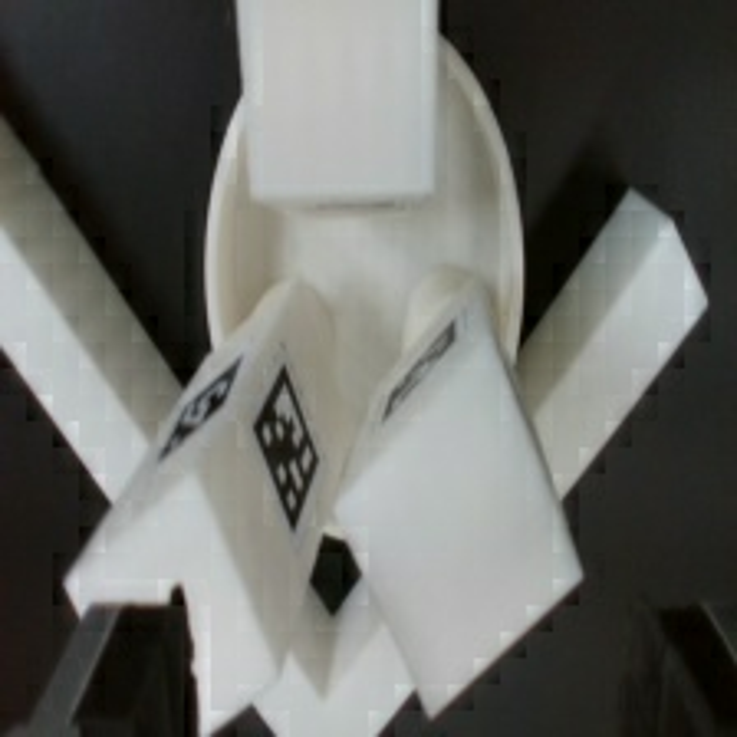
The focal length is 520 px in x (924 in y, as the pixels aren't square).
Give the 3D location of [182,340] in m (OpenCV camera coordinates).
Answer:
(-0.075, -0.005, 0.204)

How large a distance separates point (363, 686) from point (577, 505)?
9.6 cm

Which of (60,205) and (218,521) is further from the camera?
(60,205)

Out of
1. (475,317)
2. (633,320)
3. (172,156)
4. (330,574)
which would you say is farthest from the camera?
(330,574)

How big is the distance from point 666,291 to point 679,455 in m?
0.064

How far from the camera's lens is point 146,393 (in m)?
0.190

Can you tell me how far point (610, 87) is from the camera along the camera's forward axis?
0.180 metres

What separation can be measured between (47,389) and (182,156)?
6.4 centimetres

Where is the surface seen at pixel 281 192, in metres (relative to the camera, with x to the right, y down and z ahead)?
(-0.018, -0.018, 0.099)

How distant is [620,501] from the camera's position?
21.2 centimetres

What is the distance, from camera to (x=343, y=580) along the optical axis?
224 millimetres

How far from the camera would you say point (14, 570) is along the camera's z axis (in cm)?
23.0

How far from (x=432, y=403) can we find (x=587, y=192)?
0.120 metres

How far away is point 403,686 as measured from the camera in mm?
198

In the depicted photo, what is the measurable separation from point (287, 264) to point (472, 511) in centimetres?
10.6

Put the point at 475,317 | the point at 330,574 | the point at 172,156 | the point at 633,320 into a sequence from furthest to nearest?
the point at 330,574 > the point at 172,156 > the point at 633,320 > the point at 475,317

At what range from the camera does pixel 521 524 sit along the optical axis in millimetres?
99

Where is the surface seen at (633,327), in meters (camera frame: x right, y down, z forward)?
(0.082, -0.006, 0.165)

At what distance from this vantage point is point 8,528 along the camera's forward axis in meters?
0.225

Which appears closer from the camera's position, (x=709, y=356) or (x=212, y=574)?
(x=212, y=574)

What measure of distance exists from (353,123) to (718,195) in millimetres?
156

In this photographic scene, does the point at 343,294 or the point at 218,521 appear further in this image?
the point at 343,294

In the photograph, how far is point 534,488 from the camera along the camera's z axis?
98mm
